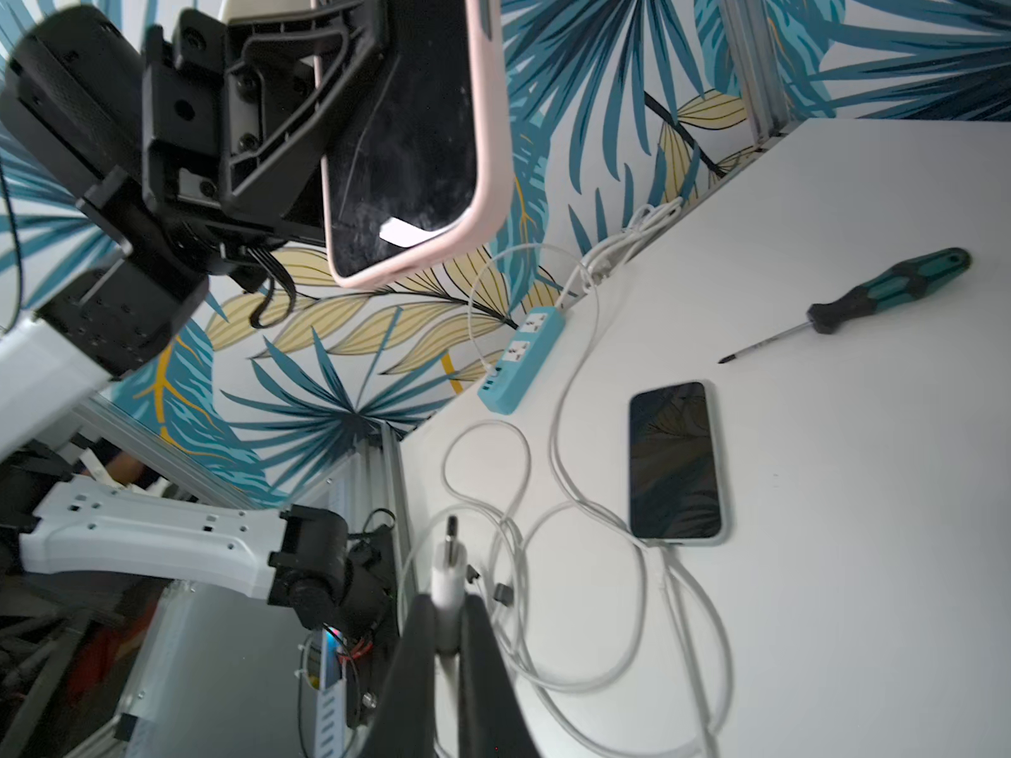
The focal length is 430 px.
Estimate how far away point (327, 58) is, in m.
0.163
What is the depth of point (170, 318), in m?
0.247
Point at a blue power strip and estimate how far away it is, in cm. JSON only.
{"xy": [515, 369], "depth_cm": 56.6}
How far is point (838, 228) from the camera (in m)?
0.429
